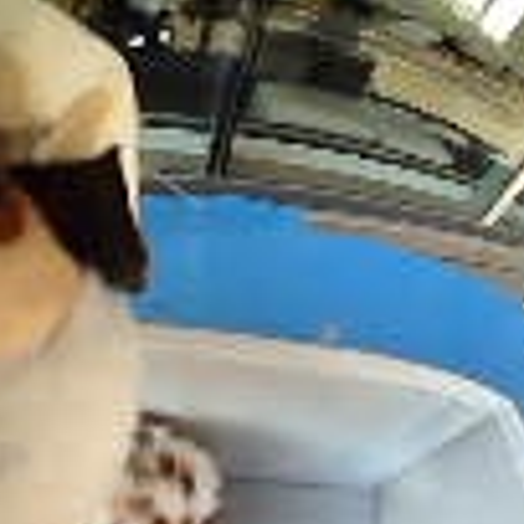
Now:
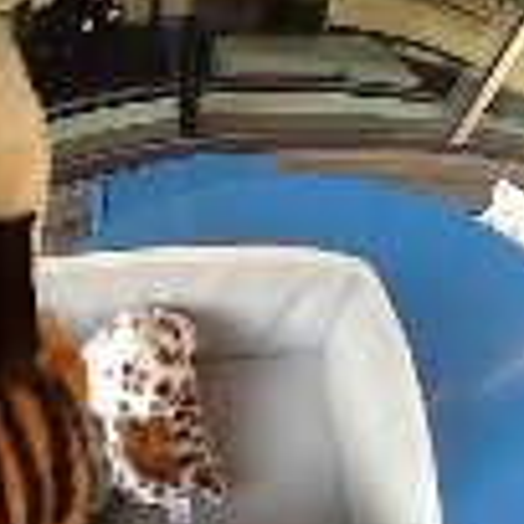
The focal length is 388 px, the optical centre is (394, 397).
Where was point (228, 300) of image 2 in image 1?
[270, 418]
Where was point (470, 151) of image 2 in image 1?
[495, 235]
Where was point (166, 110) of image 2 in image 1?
[200, 144]
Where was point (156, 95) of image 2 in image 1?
[192, 125]
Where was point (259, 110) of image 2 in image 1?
[295, 162]
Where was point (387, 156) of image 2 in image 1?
[416, 232]
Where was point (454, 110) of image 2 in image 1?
[485, 195]
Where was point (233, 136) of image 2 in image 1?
[267, 184]
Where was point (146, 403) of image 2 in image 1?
out of view
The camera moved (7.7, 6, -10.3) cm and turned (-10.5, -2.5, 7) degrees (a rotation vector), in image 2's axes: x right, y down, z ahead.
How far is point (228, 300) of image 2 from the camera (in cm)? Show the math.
In image 1: (270, 418)
Lens distortion: too large to triangulate
Estimated depth ≈ 27.3 cm
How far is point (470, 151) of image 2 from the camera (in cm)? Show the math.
In image 1: (495, 235)
Lens distortion: too large to triangulate
Estimated depth ≈ 165.9 cm
